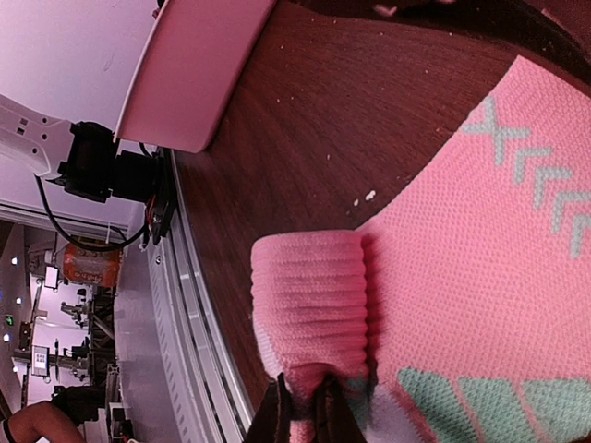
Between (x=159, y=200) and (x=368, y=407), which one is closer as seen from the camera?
(x=368, y=407)

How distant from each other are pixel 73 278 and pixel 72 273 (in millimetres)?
20

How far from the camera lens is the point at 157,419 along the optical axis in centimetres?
26.8

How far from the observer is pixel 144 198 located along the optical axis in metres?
0.368

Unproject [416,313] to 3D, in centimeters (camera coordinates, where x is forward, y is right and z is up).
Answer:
(7.7, 3.1, -2.5)

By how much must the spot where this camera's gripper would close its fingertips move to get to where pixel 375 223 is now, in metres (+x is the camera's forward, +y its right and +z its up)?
(0.005, 0.022, 0.053)

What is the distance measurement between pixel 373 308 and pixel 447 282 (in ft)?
0.087

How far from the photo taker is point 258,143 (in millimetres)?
187

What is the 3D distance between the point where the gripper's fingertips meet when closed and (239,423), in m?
0.086

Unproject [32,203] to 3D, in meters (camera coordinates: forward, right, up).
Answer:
(0.483, -0.552, 0.033)

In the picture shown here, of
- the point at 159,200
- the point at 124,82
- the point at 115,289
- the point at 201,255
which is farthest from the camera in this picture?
the point at 115,289

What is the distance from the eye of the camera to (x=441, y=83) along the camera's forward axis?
8.9 cm

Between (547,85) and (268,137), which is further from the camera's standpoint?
(268,137)

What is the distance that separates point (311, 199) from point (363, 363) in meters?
0.073

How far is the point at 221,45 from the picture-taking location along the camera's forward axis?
8.66 inches

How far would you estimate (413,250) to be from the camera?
8.2cm

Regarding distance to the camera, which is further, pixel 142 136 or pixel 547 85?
pixel 142 136

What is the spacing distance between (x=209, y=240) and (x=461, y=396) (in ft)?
0.624

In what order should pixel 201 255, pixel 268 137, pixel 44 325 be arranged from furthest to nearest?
pixel 44 325, pixel 201 255, pixel 268 137

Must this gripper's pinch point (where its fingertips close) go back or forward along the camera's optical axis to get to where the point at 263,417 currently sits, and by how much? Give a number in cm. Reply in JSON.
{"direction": "back", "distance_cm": 2.6}

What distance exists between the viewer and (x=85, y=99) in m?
0.458

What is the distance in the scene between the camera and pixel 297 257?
93 millimetres

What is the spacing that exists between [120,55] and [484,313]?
0.616m

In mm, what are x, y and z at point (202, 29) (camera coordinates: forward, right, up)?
(205, -76, 148)

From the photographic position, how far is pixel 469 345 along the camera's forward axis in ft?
0.203

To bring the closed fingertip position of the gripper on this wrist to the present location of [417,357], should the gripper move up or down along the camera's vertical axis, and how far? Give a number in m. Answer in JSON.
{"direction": "up", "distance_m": 0.018}

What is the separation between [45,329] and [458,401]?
134.78 inches
